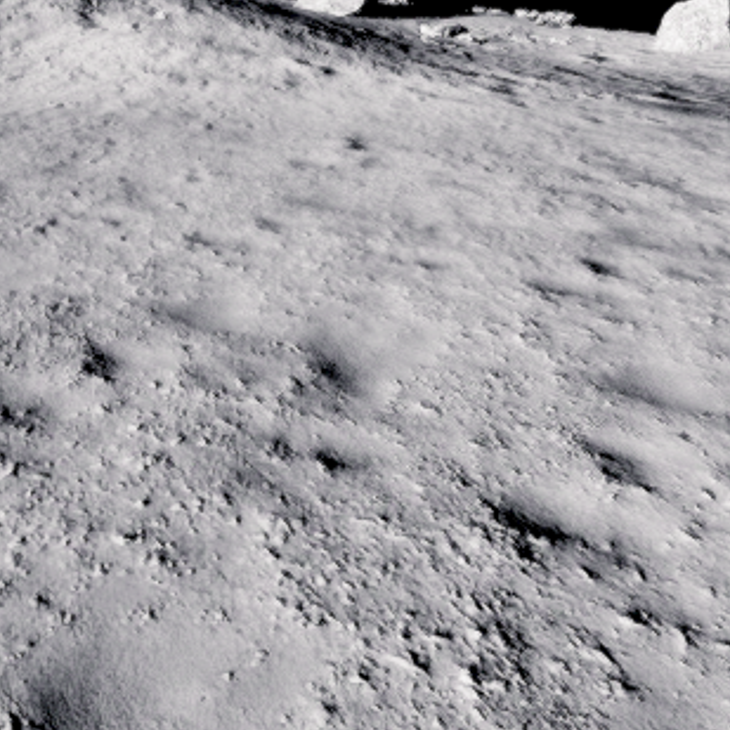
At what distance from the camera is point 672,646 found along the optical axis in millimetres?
4005

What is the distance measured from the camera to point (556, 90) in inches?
823

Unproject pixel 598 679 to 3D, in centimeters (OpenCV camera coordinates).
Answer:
(115, 157, 375)

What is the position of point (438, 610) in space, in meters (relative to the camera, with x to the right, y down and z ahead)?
(0.38, 1.34, 4.05)

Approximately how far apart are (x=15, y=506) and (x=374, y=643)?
2.35m

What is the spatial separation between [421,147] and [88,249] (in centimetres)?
751

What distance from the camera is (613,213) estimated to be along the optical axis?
11107 millimetres

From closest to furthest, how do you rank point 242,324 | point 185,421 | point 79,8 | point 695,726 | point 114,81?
point 695,726, point 185,421, point 242,324, point 114,81, point 79,8

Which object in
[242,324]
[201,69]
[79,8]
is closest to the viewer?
[242,324]

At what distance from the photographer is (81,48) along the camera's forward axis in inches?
828

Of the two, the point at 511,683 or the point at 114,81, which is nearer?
the point at 511,683

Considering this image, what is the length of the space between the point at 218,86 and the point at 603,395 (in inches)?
596

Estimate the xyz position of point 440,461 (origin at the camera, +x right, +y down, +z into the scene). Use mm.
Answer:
(517, 699, 5366)

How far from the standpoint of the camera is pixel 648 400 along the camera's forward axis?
20.9 ft

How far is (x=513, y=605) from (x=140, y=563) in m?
2.09

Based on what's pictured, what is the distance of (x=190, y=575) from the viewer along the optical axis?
408 centimetres

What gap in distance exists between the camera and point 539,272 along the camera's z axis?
8.88 meters

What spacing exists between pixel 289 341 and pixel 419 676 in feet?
12.6

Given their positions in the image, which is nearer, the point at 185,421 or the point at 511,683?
the point at 511,683

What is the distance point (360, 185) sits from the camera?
11.8 metres

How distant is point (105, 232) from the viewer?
30.3 ft

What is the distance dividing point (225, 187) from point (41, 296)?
14.9 feet

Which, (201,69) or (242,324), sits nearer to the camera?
(242,324)
